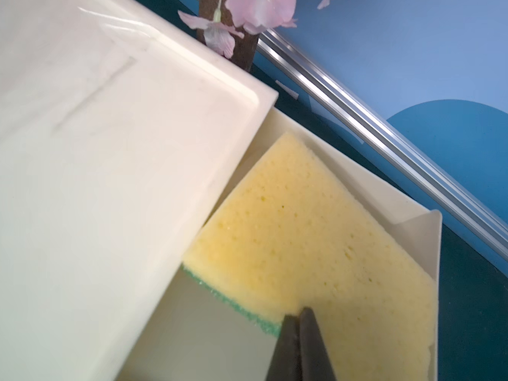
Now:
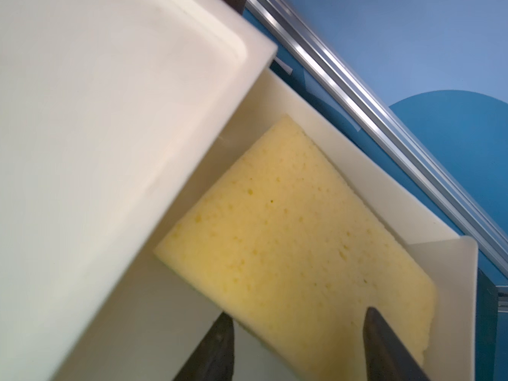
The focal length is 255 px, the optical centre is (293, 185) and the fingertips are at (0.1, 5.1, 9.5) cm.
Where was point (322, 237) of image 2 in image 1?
[329, 238]
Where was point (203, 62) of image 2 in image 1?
[230, 109]
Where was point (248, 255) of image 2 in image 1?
[268, 256]
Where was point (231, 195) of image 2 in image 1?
[247, 202]
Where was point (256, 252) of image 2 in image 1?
[274, 252]
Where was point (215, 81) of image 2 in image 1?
[241, 123]
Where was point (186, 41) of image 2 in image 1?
[221, 99]
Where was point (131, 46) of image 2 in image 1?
[189, 107]
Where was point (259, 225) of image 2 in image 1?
[274, 228]
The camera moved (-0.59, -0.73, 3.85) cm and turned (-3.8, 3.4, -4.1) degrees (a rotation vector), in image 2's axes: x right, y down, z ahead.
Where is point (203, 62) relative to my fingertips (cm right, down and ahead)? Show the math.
In image 1: (230, 109)
Lens distortion: small
With the camera's turn undone = (230, 109) rotated by (3.8, -3.4, 4.1) degrees = (219, 84)
Disparity in y = 84 - 62 = 22 px
Pixels from centre = 84 - 185 = -101 px
Depth = (focal length * move down - pixels from centre * move ahead) / disparity = (255 * (-0.73) - (-101) * 3.85) / 22 = (-186.15 - (-388.85)) / 22 = 202.7 / 22 = 9.2 cm
Right of the camera: about -3.2 cm
Down from the camera: about -4.1 cm
From the fingertips = (right, down, depth) - fingertips = (-3.2, -4.1, 9.2) - (0.1, 5.1, 9.5) = (-3.3, -9.2, -0.3) cm
Between the fingers? no
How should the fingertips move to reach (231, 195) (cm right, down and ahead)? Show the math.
In image 1: (247, 202)
Lens distortion: small, but non-square pixels can throw off triangulation
Estimated depth: about 10.1 cm
Right of the camera = (x - centre x) * depth / focal length = (231 - 293) * 10.1 / 255 = -2.5 cm
Down from the camera = (y - centre y) * depth / focal length = (195 - 185) * 10.1 / 255 = 0.4 cm
From the fingertips = (right, down, depth) - fingertips = (-2.5, 0.4, 10.1) - (0.1, 5.1, 9.5) = (-2.6, -4.7, 0.6) cm
Between the fingers? no
